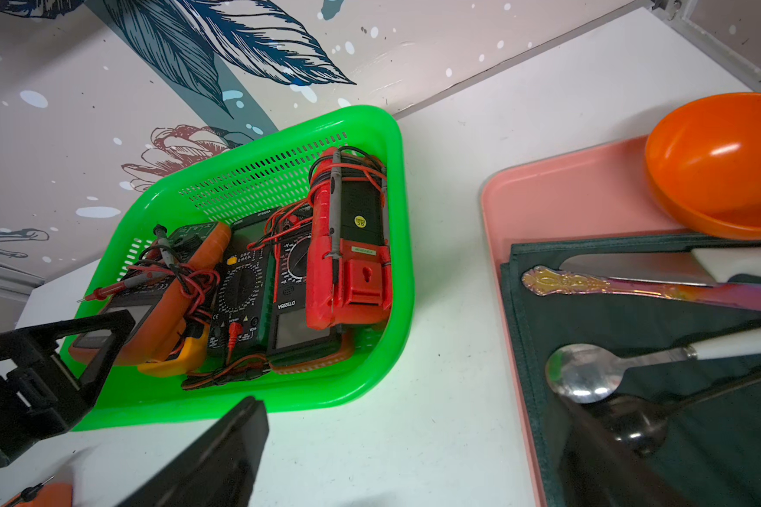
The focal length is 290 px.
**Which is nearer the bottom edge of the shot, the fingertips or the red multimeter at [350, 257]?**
The fingertips.

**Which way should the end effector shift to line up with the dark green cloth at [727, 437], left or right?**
Right.

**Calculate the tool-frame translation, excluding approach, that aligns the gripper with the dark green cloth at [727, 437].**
Right 0.203 m and down 0.096 m.

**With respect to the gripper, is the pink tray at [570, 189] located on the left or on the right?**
Right.

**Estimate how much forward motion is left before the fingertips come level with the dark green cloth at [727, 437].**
0.052 m.

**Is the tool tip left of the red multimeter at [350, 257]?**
No.

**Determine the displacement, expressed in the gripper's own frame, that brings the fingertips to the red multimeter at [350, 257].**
Left 0.049 m, down 0.039 m and forward 0.166 m.

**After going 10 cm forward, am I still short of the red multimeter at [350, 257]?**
Yes.

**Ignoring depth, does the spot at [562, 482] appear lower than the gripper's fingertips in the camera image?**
Yes.

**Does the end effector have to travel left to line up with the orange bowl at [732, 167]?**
No.

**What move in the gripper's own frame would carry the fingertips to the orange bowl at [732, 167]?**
Right 0.255 m, up 0.036 m and forward 0.167 m.

